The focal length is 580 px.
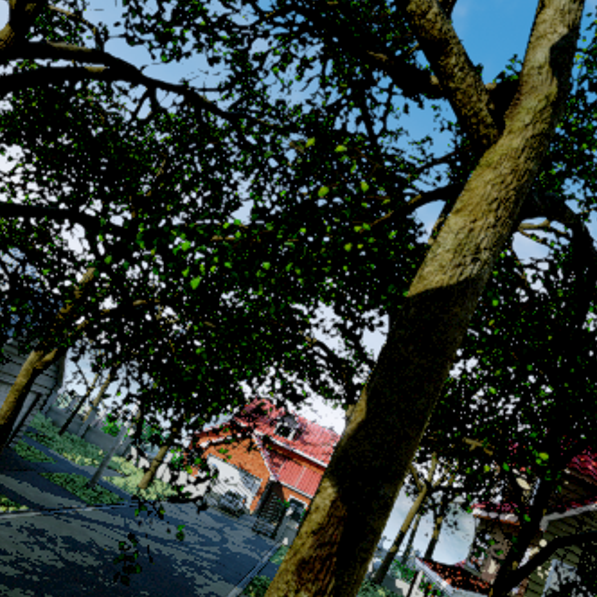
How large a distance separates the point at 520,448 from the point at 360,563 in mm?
7787

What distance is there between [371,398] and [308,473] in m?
52.6

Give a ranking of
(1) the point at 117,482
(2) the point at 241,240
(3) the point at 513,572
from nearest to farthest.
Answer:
(2) the point at 241,240 → (3) the point at 513,572 → (1) the point at 117,482

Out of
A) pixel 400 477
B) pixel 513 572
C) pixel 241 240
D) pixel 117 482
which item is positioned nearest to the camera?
pixel 400 477

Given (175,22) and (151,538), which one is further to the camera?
(151,538)

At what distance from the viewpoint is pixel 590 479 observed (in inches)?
716

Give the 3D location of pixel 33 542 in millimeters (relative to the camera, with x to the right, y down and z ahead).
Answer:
(-7207, 6706, 17077)

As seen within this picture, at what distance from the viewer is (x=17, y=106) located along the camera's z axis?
15.7 meters

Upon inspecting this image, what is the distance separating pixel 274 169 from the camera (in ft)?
47.8

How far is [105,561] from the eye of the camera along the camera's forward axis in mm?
18265

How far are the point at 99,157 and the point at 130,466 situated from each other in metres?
27.8

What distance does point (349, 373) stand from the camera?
10600 mm

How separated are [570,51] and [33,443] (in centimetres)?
3248

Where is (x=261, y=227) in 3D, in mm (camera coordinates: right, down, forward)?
(-521, -1136, 9103)

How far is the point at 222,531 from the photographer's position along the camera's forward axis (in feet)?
111

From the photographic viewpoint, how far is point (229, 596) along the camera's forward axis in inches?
830

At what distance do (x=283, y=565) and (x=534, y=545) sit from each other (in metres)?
16.7

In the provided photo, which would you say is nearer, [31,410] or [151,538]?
[151,538]

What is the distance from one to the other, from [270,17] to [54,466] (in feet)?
88.3

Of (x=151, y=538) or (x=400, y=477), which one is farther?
(x=151, y=538)

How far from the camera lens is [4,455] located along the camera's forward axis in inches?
966

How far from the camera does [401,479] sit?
169 inches

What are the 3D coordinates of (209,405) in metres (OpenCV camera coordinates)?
(-1.58, 1.97, 11.07)
